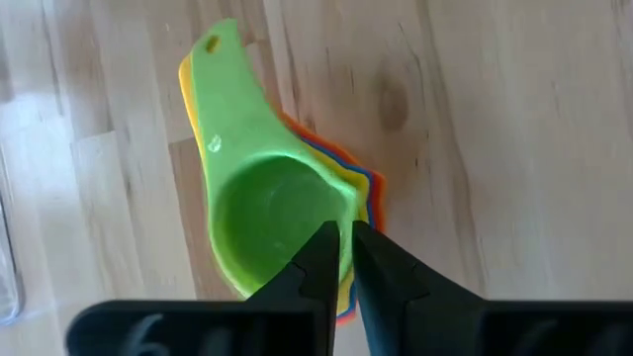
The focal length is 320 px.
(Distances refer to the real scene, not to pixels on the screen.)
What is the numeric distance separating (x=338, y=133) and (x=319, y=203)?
0.060m

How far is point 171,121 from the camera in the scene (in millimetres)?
223

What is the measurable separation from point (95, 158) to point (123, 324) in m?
0.256

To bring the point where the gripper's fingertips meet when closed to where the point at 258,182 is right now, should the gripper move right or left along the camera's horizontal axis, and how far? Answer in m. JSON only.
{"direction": "left", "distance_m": 0.038}

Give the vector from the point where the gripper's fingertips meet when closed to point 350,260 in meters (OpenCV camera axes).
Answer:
(0.002, 0.012, 0.016)

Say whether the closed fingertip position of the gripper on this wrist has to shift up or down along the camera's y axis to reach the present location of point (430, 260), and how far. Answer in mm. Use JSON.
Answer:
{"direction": "down", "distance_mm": 27}

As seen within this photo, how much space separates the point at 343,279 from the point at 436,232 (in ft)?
0.265

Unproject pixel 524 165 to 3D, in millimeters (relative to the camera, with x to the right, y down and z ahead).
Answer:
(111, -8, 171)

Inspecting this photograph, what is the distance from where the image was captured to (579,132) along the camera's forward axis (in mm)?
164

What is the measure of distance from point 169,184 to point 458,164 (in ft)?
0.624

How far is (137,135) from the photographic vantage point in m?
0.231

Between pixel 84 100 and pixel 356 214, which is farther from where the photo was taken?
pixel 84 100

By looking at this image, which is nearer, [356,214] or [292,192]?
[356,214]

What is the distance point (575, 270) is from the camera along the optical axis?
16.8 cm

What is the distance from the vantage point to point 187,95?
151 mm

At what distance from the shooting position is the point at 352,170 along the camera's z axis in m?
0.133

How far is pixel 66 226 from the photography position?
252 millimetres

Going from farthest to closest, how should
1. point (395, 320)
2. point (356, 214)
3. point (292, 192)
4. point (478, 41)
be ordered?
1. point (478, 41)
2. point (292, 192)
3. point (356, 214)
4. point (395, 320)

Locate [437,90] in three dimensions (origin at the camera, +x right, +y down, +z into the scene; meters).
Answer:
(0.067, -0.051, 0.180)

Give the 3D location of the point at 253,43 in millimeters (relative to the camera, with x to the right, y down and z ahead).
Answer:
(-42, -89, 205)

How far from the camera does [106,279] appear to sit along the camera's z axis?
0.803 feet

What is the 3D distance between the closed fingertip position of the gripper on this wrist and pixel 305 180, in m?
0.048

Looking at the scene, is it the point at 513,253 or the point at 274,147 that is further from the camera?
the point at 513,253

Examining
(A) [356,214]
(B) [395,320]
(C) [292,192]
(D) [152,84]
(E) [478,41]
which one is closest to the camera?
(B) [395,320]

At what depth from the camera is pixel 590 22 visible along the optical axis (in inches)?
6.30

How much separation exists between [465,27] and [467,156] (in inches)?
2.80

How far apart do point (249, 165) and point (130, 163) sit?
0.145 metres
